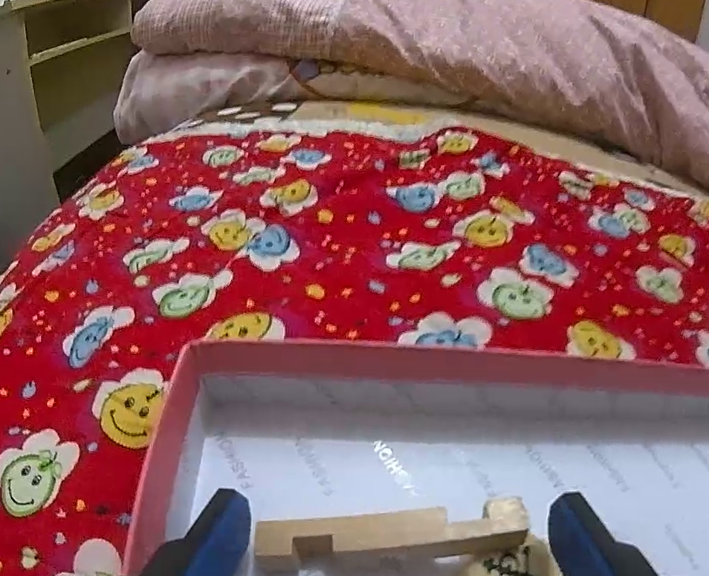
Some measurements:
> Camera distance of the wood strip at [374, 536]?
About 108 mm
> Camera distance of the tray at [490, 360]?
About 138 mm
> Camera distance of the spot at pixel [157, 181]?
About 337 mm
